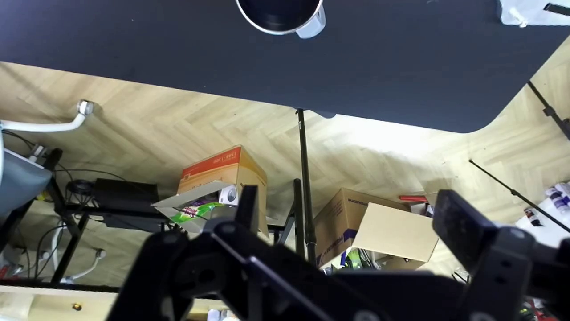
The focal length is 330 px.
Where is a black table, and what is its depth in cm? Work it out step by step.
Position in the image: (378, 80)
Edge pixels: (36, 66), (540, 66)
Apparent span = 540 - 36 = 504 px
True span ≈ 95.7 cm
Distance = focal length × true span / apparent span = 330 × 95.7 / 504 = 62.7 cm
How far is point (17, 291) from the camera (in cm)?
130.0
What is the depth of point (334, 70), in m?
0.631
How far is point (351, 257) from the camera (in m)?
2.132
